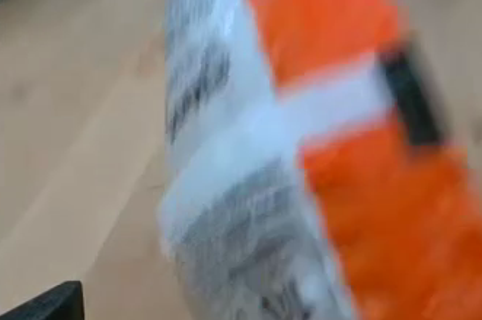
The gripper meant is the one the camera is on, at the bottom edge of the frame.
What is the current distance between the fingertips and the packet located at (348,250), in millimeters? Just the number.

57

